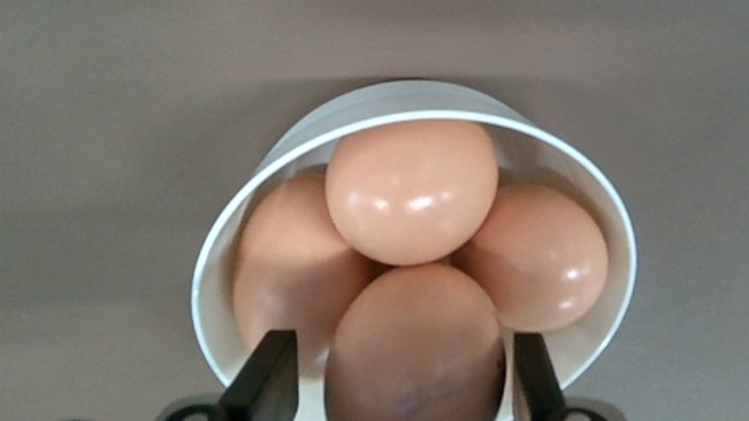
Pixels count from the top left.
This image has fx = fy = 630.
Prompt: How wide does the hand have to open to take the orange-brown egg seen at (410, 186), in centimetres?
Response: 4.0 centimetres.

